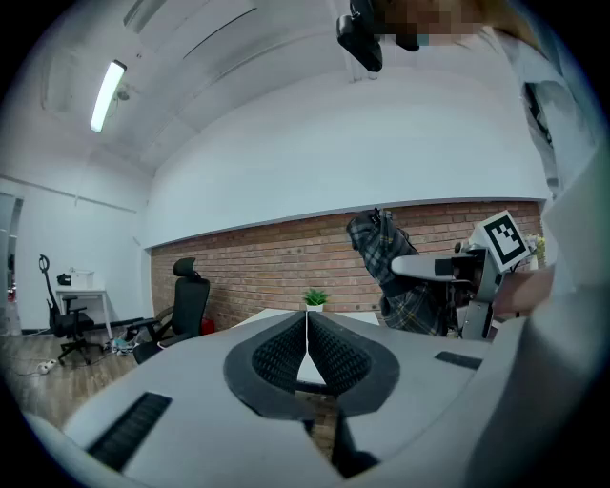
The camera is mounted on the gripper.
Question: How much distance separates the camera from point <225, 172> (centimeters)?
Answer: Somewhere near 122.2 cm.

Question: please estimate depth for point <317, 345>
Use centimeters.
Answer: Roughly 8.9 cm from the viewpoint.

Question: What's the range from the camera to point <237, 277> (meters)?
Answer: The depth is 1.211 m.

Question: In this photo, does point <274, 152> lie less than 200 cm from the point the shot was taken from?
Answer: yes

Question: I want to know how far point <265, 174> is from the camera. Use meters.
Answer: It's roughly 1.067 m from the lens.

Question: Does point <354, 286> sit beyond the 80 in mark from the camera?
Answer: no

